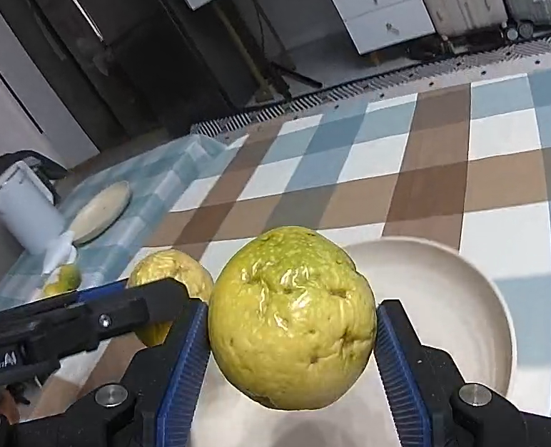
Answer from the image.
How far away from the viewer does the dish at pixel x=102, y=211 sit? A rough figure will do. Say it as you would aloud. One hundred two centimetres.
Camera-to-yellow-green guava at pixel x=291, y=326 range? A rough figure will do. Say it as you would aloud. Eleven centimetres.
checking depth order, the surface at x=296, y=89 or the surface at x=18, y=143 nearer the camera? The surface at x=296, y=89.
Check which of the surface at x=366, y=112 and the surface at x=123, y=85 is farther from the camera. The surface at x=123, y=85.
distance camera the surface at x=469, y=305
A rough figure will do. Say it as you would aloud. Twenty-five centimetres.
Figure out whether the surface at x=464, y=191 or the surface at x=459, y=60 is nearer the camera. The surface at x=464, y=191.
